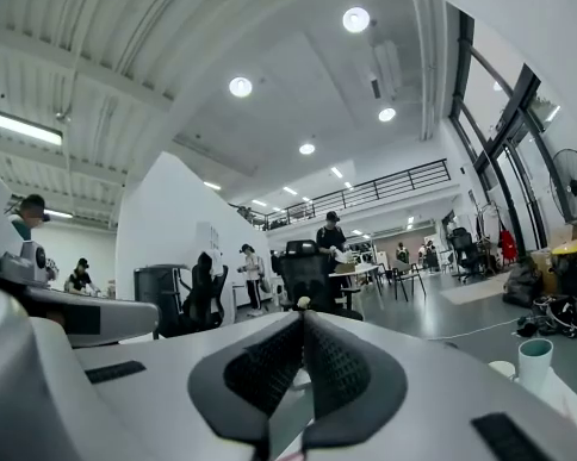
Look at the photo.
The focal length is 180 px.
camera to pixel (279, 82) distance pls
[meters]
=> 4.22 m
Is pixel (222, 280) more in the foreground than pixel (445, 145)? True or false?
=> True
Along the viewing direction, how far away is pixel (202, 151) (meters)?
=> 6.63 m
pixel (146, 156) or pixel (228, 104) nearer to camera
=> Pixel (146, 156)
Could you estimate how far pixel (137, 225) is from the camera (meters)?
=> 2.41 m
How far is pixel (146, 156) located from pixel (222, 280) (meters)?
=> 1.89 m
